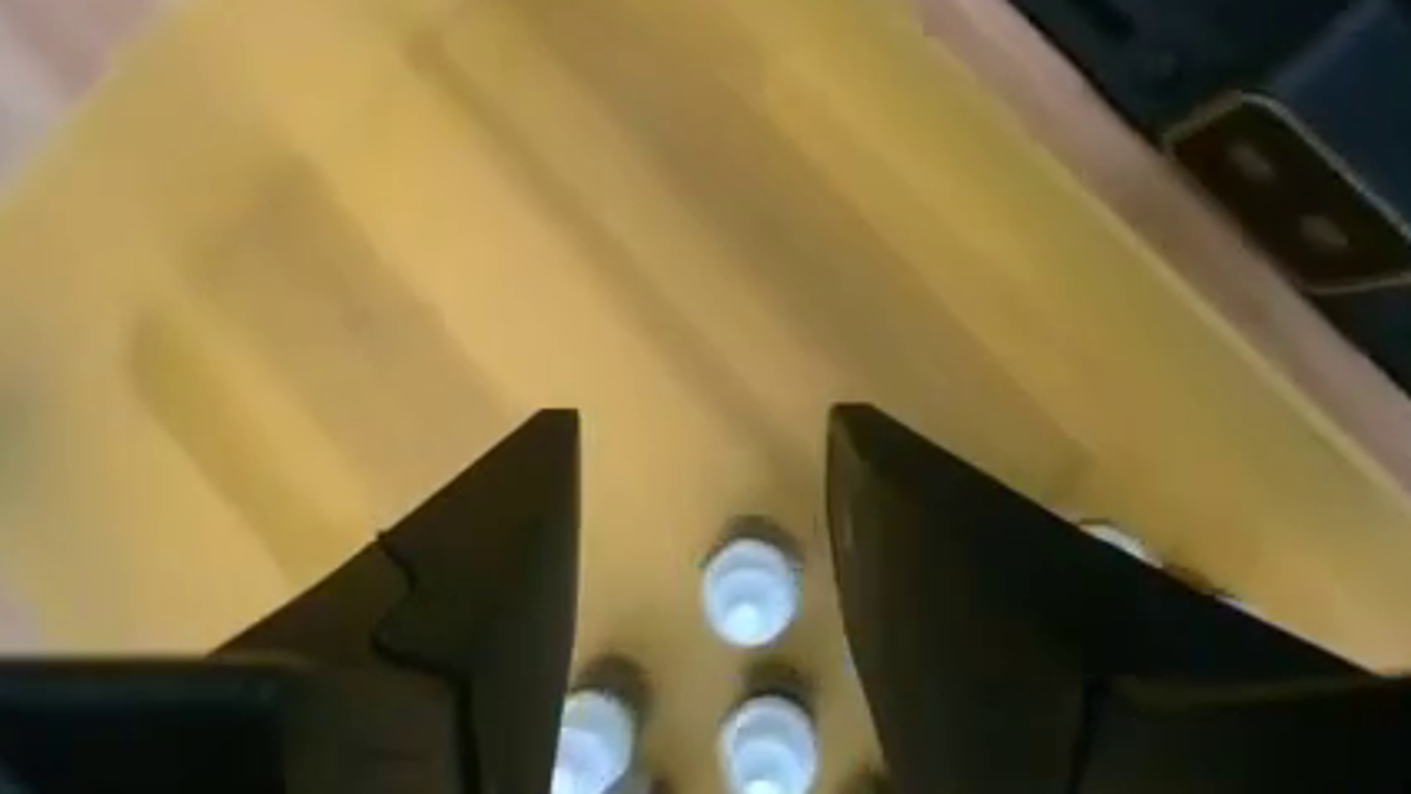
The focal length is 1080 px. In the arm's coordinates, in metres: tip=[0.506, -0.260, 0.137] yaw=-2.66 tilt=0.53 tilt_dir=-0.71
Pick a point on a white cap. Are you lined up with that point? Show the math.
White cap: at (771, 739)
Where the gripper would land: (789, 440)
Offset right in the picture ~ -0.002 m
Offset up in the picture ~ -0.053 m
Picture right, in the arm's axes = (cos(yaw), sin(yaw)) = (cos(-2.66), sin(-2.66)) = (-0.886, -0.463)
Picture up, in the arm's axes = (-sin(yaw), cos(yaw)) = (0.463, -0.886)
Move = offset right * picture right + offset up * picture up = -0.002 * (-0.886, -0.463) + (-0.053) * (0.463, -0.886) = (-0.023, 0.048) m
Target = tip + move = (0.506, -0.260) + (-0.023, 0.048) = (0.483, -0.212) m
Distance to move = sqrt((-0.023)**2 + 0.048**2) = 0.053 m
Lined up (within 0.02 m)? 0.053 >= 0.02, so no
